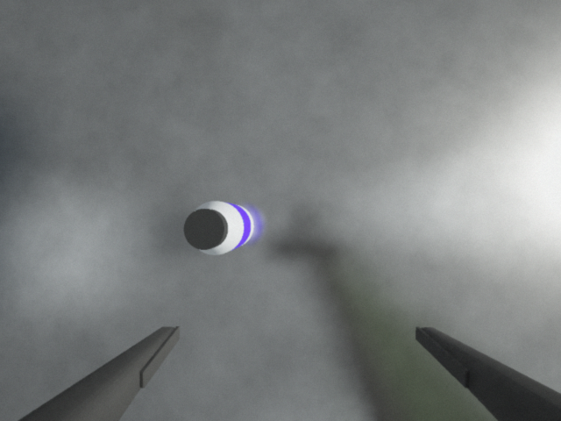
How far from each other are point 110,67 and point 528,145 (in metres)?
0.43

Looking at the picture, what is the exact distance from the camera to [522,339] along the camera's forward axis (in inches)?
11.87

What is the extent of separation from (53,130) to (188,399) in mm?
314

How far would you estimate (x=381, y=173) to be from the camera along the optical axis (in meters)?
0.31

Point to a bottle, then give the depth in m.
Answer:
(218, 227), 0.230 m

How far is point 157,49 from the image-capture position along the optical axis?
333 millimetres

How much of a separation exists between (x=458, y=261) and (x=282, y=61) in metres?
0.26

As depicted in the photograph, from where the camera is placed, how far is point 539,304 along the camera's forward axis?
301mm

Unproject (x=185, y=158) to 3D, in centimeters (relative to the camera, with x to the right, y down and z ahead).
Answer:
(-9.8, -5.4, 32.8)

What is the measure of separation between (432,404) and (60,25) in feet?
1.78

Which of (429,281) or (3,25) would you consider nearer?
(429,281)

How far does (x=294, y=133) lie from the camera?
321 millimetres

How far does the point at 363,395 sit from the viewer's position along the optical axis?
0.31 meters

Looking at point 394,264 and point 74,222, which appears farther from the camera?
point 74,222

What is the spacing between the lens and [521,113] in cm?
30.6

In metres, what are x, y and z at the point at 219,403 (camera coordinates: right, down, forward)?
(-0.061, 0.193, 0.320)

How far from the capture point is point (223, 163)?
1.067 feet
